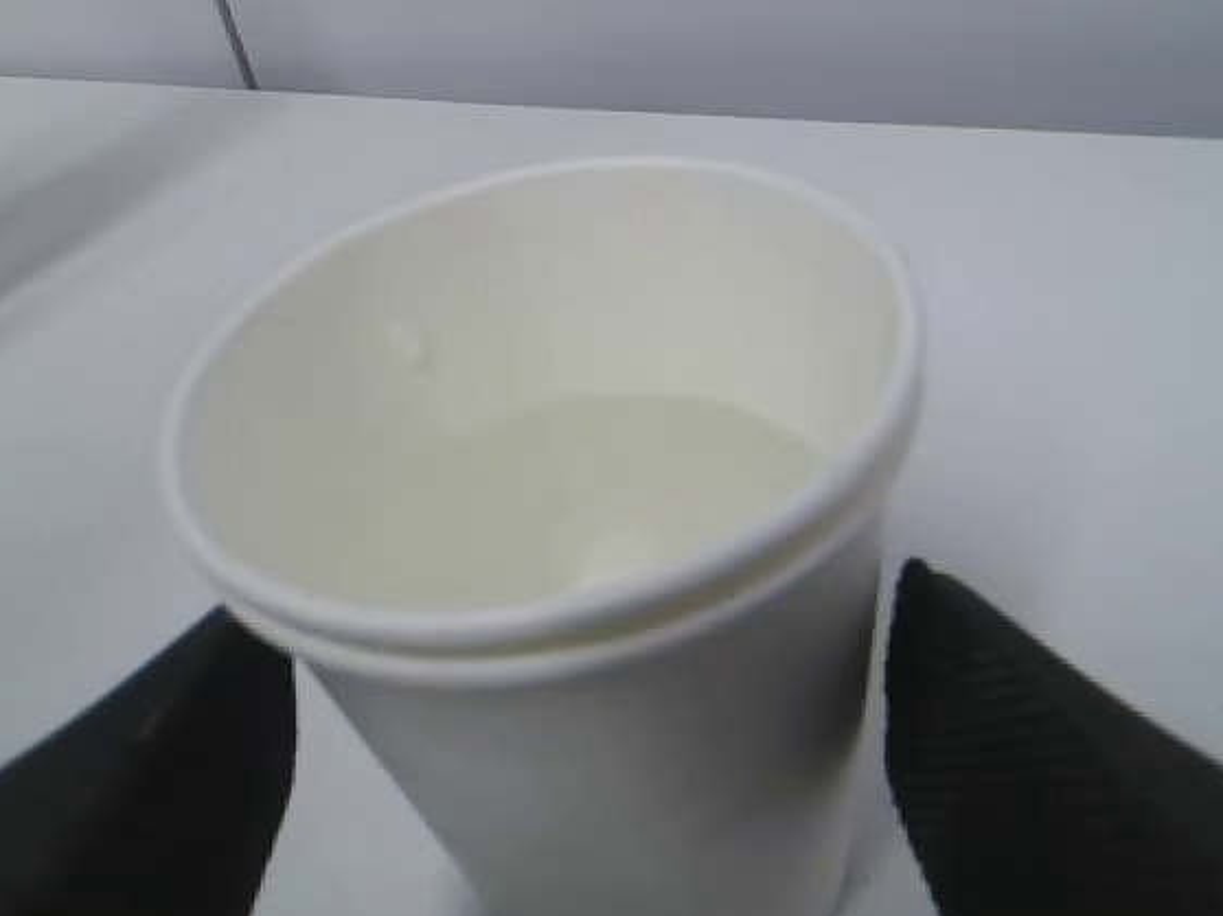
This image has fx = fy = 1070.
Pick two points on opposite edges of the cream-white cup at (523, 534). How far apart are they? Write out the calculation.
Physical span ≈ 8.4 cm
Opposite edges: (469, 876), (582, 162)
Span in pixels = √((582 − 469)² + (876 − 162)²) = 723 px
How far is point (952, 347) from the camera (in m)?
0.234
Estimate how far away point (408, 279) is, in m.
0.131
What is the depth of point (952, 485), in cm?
20.2
